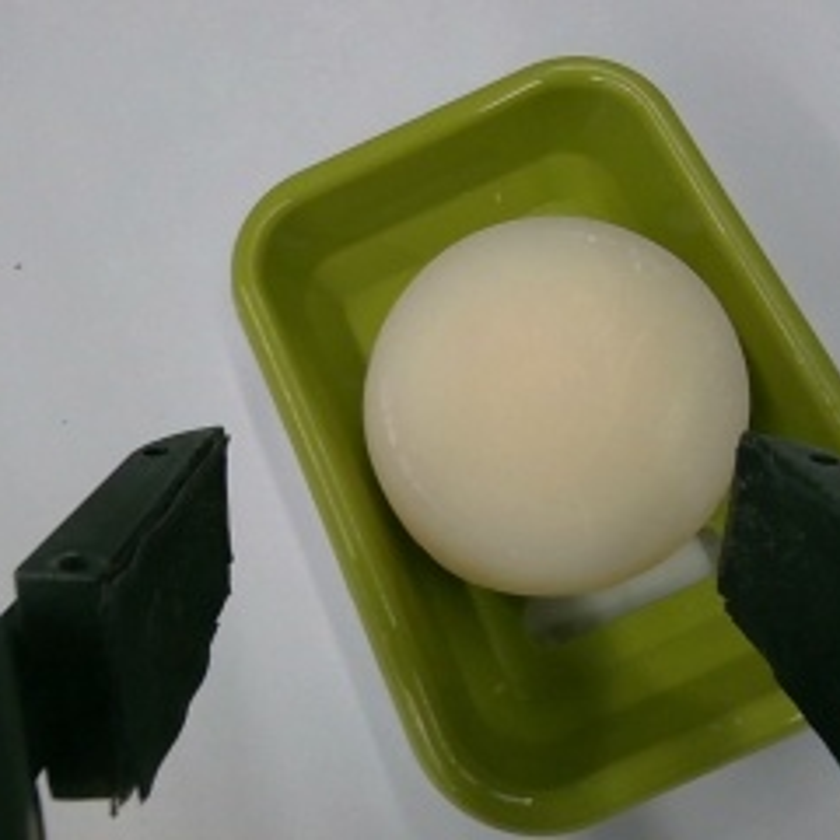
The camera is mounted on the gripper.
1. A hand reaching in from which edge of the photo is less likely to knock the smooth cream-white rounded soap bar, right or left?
left
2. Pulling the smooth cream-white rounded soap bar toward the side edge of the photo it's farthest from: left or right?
left
